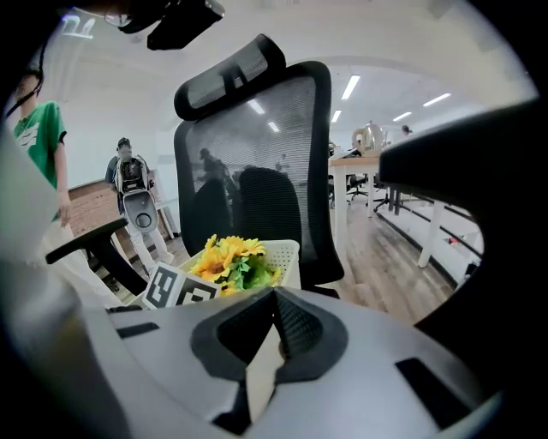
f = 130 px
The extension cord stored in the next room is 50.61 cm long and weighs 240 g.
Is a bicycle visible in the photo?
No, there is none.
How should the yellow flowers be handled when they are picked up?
Grasp them gently by the stems.
Tell which is farther away: the spot at (316,117) or the spot at (193,152).
the spot at (193,152)
From this vantage point, how far off is the basket located at (282,256)? A rough figure will do.
~29 cm
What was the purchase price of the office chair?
The photo cannot show that.
How far away does the spot at (284,114) sit from the point where this was shot? A rough figure will do.
~25 cm
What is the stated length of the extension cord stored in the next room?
The extension cord is stated to be 50.61 cm long.
